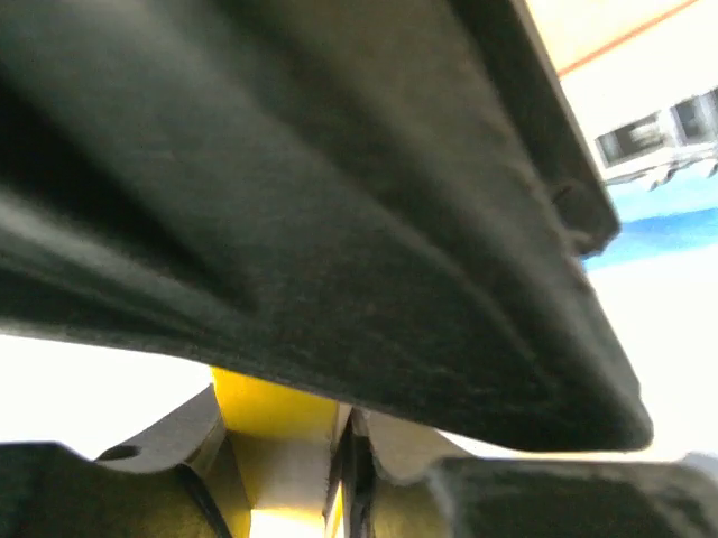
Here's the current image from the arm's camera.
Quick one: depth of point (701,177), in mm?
300 millimeters
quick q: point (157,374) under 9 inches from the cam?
No
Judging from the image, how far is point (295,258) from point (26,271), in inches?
1.0 inches
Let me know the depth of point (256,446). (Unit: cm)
8.9 centimeters
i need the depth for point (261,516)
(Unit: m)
0.108 meters
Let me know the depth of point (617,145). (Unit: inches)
13.1 inches
